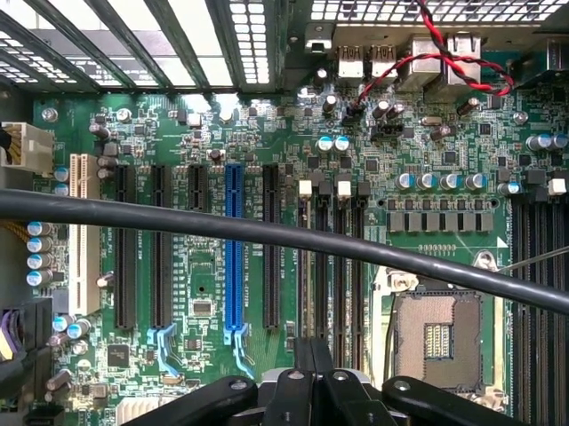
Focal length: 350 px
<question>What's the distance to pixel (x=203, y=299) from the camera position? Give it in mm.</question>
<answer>199</answer>
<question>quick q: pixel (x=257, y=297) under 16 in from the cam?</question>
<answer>Yep</answer>
